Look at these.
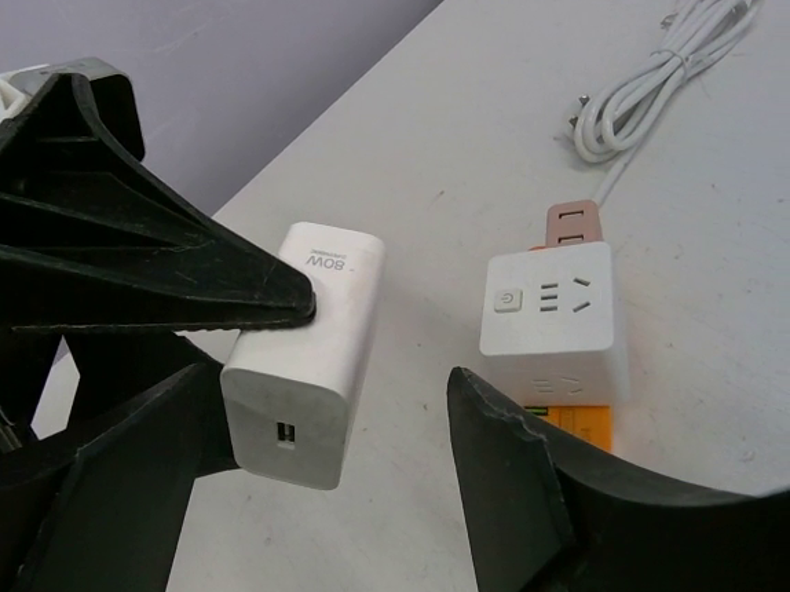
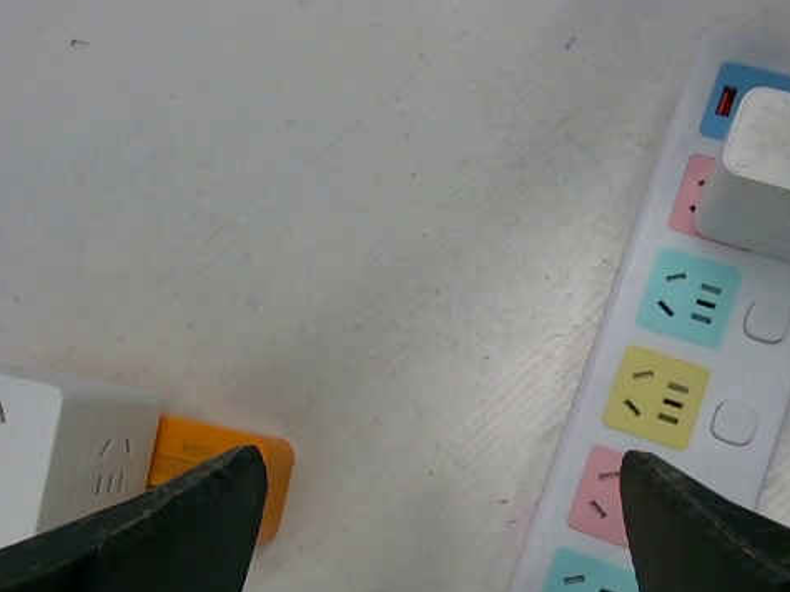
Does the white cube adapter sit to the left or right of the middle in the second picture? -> left
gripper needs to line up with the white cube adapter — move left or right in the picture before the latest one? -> right
